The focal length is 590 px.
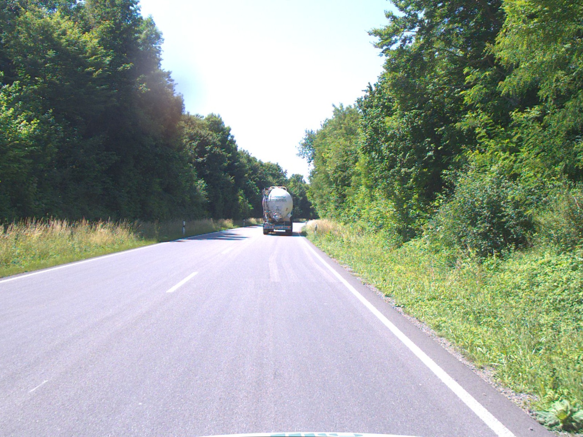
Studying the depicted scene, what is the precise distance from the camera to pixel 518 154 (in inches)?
687

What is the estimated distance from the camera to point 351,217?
48684 millimetres

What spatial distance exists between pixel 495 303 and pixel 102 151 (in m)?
33.3

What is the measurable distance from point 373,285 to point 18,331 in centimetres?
848

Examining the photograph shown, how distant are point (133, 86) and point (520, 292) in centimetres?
3256

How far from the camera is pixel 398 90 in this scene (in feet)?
67.7

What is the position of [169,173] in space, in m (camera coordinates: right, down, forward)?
(-10.73, -3.77, 51.47)

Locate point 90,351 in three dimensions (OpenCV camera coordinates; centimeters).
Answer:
(-227, 143, 660)

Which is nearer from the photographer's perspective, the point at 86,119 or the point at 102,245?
the point at 102,245

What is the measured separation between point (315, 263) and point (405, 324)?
11203mm

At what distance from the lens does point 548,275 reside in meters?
12.3

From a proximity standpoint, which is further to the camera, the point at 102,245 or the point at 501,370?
the point at 102,245

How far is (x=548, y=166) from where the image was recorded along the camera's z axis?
1393 cm

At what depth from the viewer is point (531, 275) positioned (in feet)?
42.2

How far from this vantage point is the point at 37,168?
27664mm

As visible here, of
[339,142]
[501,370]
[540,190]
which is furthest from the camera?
[339,142]

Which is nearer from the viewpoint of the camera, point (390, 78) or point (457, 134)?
point (390, 78)

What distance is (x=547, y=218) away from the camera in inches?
550

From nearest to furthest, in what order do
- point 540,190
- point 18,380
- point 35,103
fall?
1. point 18,380
2. point 540,190
3. point 35,103

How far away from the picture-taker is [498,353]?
6820 mm

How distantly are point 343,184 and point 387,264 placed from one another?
34.0 meters

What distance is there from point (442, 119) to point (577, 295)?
51.5 ft

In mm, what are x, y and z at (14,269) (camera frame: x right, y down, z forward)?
(-6903, 1208, 14578)
